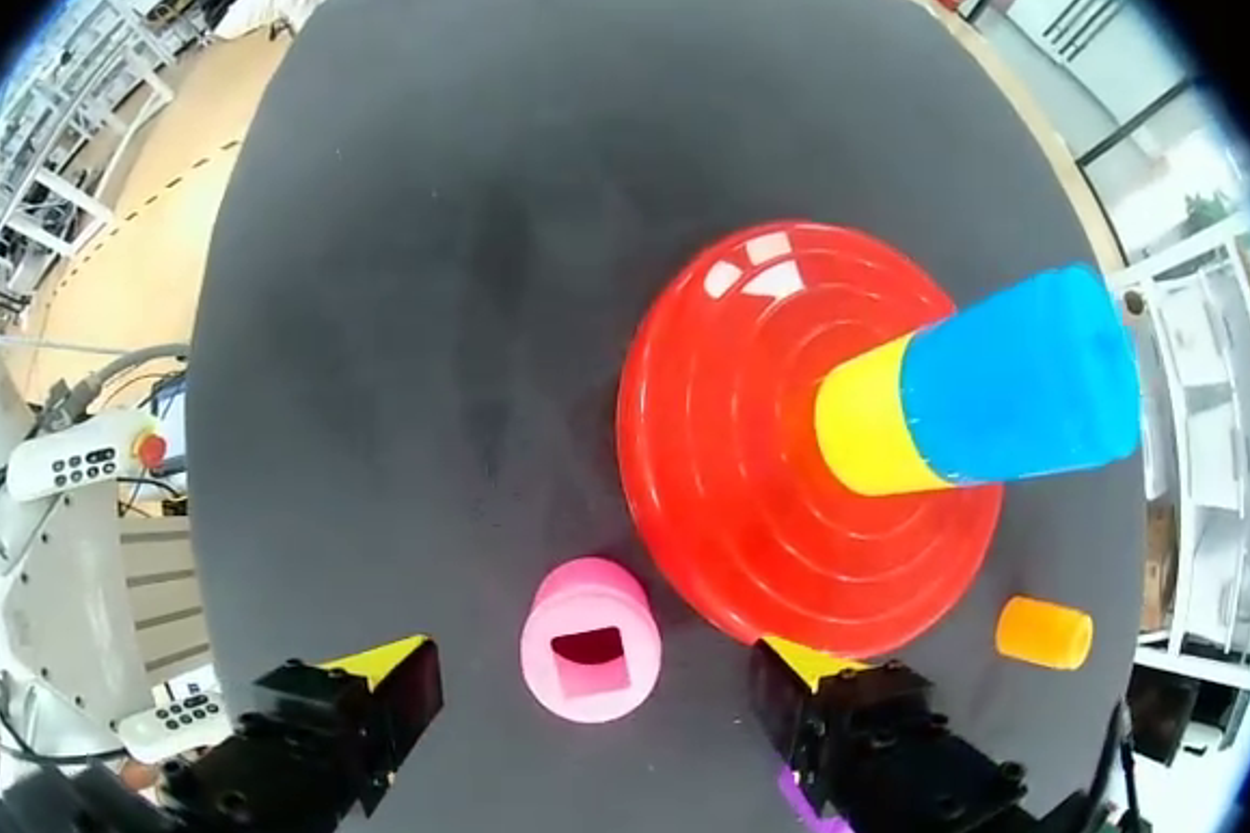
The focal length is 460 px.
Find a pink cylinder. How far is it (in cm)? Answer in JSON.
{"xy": [588, 644], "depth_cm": 10.9}
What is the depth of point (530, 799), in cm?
15.3
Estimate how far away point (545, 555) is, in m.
0.156
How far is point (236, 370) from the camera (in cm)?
15.2
